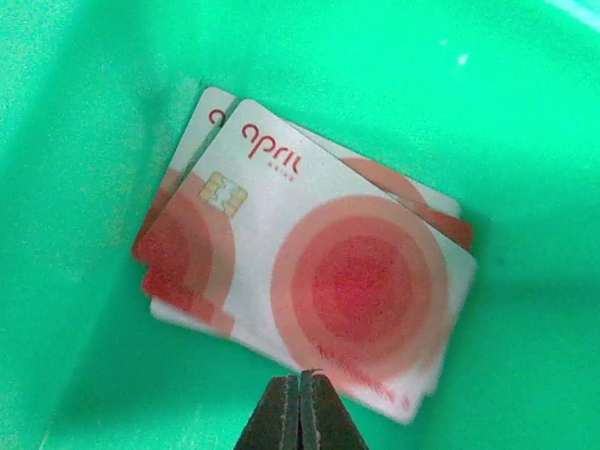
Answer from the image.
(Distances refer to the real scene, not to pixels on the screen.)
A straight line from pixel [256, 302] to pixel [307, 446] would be 6.0 cm long.
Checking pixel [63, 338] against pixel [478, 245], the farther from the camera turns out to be pixel [478, 245].
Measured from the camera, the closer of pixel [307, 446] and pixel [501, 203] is pixel [307, 446].
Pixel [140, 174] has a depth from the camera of 10.6 cm.
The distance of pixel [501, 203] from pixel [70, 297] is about 11.5 cm.
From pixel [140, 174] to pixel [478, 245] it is 10.0 cm.
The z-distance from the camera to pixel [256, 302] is 11.9 cm.
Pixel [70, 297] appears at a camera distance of 9.3 cm.
